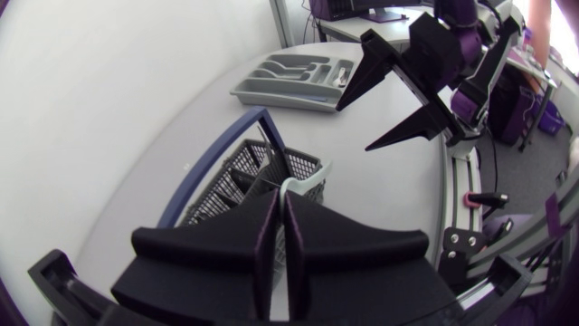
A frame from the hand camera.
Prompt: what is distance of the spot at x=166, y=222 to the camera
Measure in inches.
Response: 6.8 in

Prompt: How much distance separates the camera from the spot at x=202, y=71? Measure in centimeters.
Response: 82.2 cm

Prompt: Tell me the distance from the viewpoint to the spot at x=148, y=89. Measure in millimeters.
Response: 620 mm

